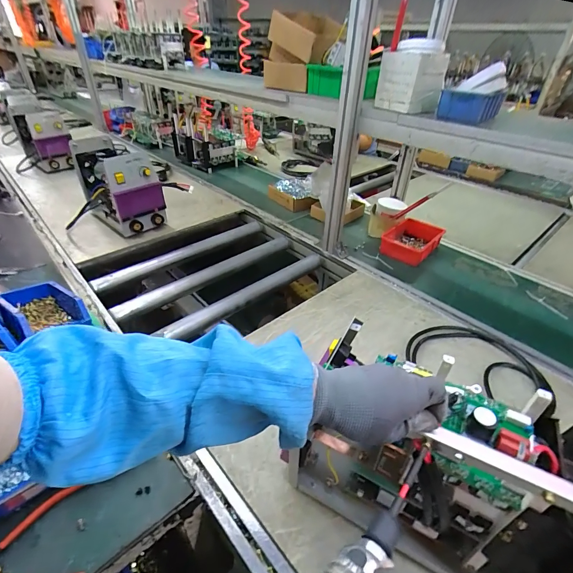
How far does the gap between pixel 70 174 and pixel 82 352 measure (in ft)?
5.157

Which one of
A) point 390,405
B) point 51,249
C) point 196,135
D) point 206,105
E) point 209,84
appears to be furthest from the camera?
point 206,105

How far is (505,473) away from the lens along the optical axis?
0.290 metres

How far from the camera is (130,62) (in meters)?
1.685

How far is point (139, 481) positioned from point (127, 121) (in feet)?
7.431

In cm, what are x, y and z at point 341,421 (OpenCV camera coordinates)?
(4.7, 11.6, 28.1)

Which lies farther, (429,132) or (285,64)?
(285,64)

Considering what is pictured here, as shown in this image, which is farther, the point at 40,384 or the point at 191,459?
the point at 191,459

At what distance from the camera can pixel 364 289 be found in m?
0.878

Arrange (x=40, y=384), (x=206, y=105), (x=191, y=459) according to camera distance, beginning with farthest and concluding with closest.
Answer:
(x=206, y=105) > (x=191, y=459) > (x=40, y=384)

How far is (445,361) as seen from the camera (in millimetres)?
387

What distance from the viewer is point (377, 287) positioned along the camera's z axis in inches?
35.08

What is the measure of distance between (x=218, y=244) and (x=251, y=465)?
2.586 ft

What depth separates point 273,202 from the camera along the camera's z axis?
1.333 m

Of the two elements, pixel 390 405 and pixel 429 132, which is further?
pixel 429 132

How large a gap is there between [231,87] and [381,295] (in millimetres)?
849

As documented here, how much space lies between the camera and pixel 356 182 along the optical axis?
1.638 meters

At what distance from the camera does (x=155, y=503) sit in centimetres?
44.4

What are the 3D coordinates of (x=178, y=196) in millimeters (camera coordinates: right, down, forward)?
(-418, -345, 1267)

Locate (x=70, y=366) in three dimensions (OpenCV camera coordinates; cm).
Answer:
(-15.3, 5.7, 23.1)

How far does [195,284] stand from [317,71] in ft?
2.169

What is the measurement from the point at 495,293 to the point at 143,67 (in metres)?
1.759

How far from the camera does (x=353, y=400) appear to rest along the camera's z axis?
284mm
